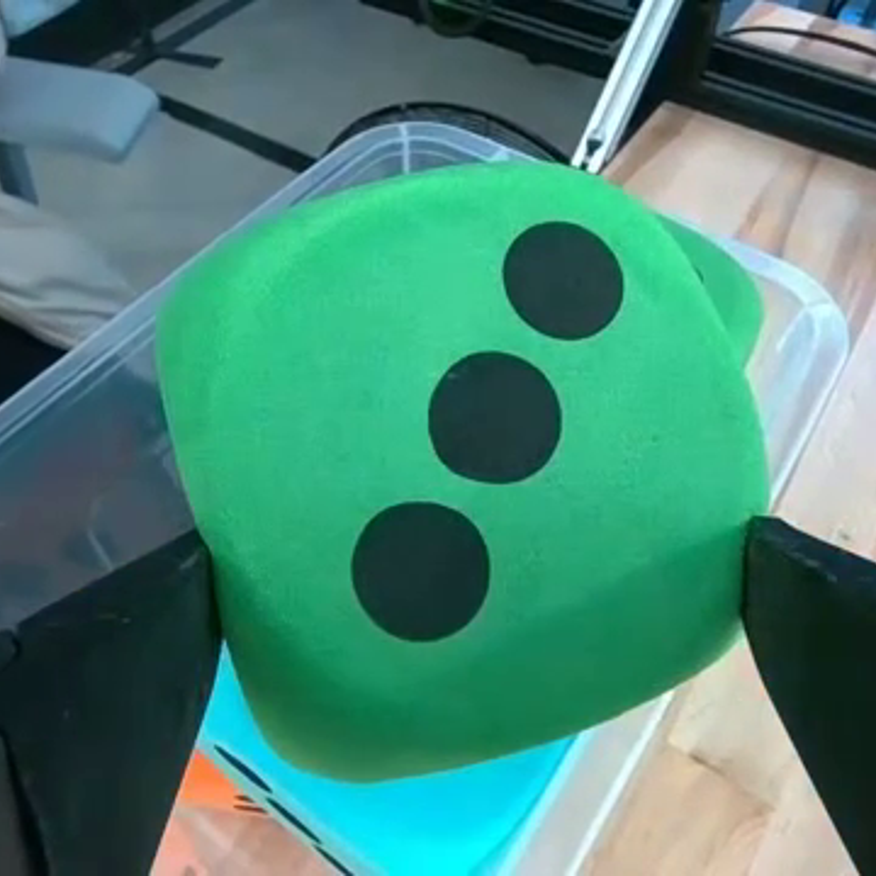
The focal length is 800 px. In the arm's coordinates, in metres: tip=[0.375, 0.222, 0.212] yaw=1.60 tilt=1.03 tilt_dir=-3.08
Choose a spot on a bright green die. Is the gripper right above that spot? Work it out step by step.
Bright green die: pixel (465, 463)
Spot straight below the gripper: (500, 568)
Gap right in the image ≈ -0.004 m
Gap up in the image ≈ 0.007 m
Image right, in the arm's axes = (cos(yaw), sin(yaw)) = (cos(1.60), sin(1.60)) = (-0.029, 1.000)
Image up, in the arm's axes = (-sin(yaw), cos(yaw)) = (-1.000, -0.029)
Move = gap right × image right + gap up × image up = -0.004 × (-0.029, 1.000) + 0.007 × (-1.000, -0.029) = (-0.007, -0.004) m
Goal = tip + move = (0.375, 0.222) + (-0.007, -0.004) = (0.368, 0.218) m
Distance to move = √((-0.007)² + (-0.004)²) = 0.008 m
Lined up (within 0.02 m)? 0.008 < 0.02, so yes
